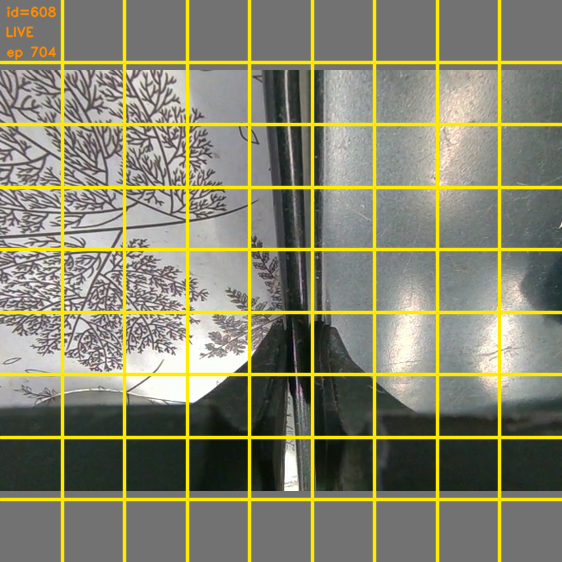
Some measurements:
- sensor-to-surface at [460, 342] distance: 0.17 metres.
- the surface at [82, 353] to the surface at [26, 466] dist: 0.13 metres.
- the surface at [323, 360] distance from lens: 0.10 metres.
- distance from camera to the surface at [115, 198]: 0.12 metres.
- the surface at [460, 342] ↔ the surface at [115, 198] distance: 0.14 metres.
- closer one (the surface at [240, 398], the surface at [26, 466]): The surface at [26, 466].
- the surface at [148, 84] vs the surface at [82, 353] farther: The surface at [82, 353].
